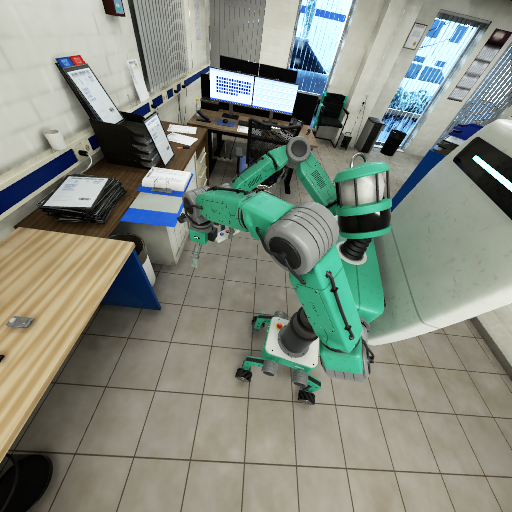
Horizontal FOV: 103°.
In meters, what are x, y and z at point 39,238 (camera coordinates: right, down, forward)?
(-1.085, -0.088, 1.006)

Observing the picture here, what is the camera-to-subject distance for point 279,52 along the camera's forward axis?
3967 millimetres

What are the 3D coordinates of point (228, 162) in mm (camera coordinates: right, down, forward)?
(-475, -1613, 3463)

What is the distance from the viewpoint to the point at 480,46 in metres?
3.78

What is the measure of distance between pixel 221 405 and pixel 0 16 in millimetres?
2271

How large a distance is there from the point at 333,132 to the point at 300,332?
5506 mm

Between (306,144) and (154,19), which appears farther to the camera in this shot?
(154,19)

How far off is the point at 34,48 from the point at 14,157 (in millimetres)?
591

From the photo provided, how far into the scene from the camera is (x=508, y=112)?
4496mm

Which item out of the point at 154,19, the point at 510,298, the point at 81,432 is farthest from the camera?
the point at 154,19

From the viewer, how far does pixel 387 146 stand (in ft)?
15.72

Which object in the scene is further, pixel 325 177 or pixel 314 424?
pixel 314 424

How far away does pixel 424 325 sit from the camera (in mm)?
455

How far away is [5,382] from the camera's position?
0.64m

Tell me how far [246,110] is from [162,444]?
3698 millimetres

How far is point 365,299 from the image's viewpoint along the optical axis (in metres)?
0.53

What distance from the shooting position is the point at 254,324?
5.264 feet

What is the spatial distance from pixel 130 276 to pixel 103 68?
5.296ft

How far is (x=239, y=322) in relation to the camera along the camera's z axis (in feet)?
5.41

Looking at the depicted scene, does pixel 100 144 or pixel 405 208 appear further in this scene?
pixel 100 144

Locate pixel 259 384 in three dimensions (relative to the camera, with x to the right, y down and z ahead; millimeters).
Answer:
(24, 886, 1384)

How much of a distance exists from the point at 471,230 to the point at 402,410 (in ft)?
5.31

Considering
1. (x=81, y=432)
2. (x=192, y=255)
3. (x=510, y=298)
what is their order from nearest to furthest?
(x=510, y=298) < (x=192, y=255) < (x=81, y=432)
